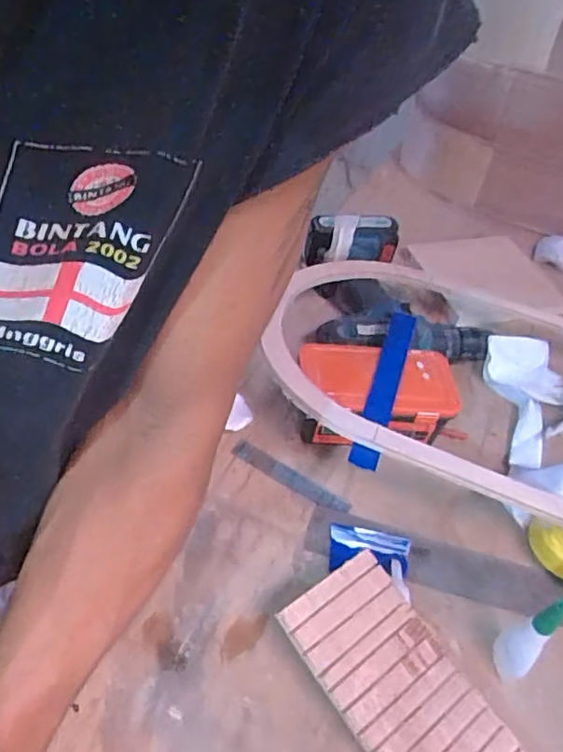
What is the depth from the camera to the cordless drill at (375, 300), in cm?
71.2
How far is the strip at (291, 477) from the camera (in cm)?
57.2
